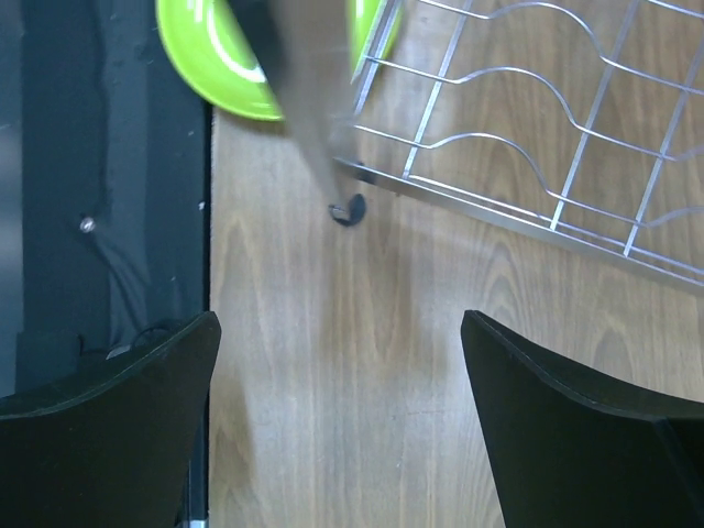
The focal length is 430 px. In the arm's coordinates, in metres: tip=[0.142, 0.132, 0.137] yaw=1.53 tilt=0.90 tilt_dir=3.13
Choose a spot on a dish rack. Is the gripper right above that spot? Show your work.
Dish rack: at (631, 237)
Where the gripper would land: (353, 301)
Gap right in the image ≈ 0.149 m
Gap up in the image ≈ 0.036 m
Image right, in the arm's axes = (cos(yaw), sin(yaw)) = (cos(1.53), sin(1.53)) = (0.041, 0.999)
Image up, in the arm's axes = (-sin(yaw), cos(yaw)) = (-0.999, 0.041)
Move = gap right · image right + gap up · image up = 0.149 · (0.041, 0.999) + 0.036 · (-0.999, 0.041) = (-0.030, 0.150) m
New position = tip + move = (0.142, 0.132) + (-0.030, 0.150) = (0.112, 0.282) m
Length of the move = √((-0.030)² + 0.150²) = 0.153 m
Lined up (within 0.02 m)? 0.153 ≥ 0.02, so no
